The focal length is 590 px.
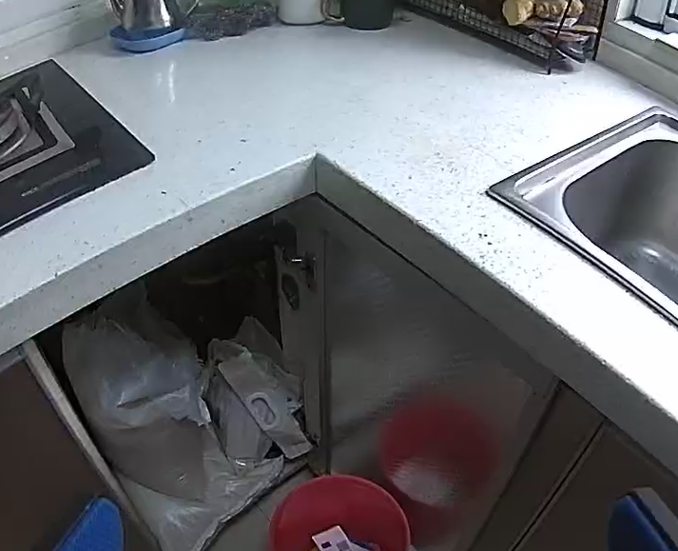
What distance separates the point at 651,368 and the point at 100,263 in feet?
1.514

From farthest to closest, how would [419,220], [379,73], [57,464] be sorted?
[379,73] > [57,464] > [419,220]

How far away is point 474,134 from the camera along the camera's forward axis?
0.626 metres

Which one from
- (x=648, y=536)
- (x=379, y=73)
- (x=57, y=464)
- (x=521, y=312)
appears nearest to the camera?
(x=648, y=536)

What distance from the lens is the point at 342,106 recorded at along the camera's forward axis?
0.664 meters

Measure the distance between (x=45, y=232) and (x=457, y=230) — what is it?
0.379 m

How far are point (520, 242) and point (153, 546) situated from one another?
786mm

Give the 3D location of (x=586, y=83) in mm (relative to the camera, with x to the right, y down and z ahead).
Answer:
(360, -291, 769)

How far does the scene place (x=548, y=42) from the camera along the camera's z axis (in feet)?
2.506

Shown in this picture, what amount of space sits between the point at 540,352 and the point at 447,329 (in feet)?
0.391

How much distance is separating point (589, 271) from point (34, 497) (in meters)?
0.673

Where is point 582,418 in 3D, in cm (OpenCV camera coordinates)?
(20.9, 12.0, 45.6)

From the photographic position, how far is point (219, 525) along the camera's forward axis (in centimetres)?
94.4

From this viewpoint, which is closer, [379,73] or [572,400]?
[572,400]

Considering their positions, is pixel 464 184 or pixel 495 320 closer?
pixel 495 320

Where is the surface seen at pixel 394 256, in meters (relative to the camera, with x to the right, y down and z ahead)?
(0.053, -0.019, 0.559)

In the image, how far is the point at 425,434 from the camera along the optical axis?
70.0cm

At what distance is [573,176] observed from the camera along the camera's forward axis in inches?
22.80

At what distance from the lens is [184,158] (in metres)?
0.580

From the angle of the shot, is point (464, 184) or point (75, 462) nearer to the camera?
point (464, 184)

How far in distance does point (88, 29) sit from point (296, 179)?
55.9cm

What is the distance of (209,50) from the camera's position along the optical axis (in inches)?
31.46

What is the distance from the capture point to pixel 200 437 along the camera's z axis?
946 mm
